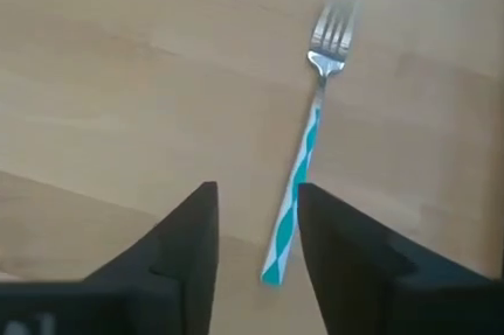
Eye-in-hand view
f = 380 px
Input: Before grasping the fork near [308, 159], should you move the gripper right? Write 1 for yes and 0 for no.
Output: 1
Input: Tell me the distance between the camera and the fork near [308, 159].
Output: about 225 millimetres
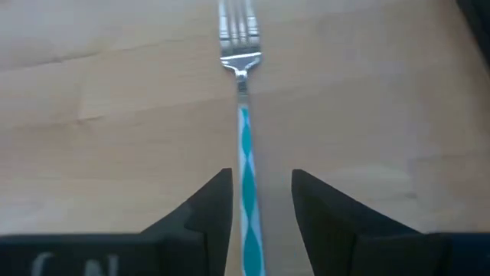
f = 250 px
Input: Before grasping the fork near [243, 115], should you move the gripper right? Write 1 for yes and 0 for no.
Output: 0
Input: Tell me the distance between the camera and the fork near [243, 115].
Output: about 149 millimetres
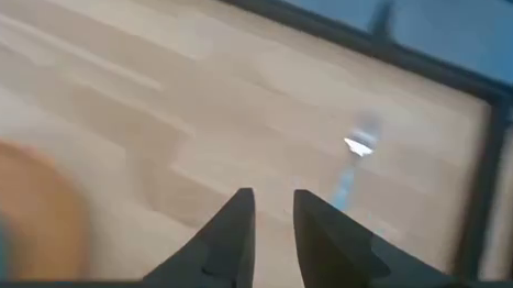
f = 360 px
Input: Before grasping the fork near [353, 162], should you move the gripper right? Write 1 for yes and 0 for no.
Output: 1
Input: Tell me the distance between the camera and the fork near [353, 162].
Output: about 407 millimetres
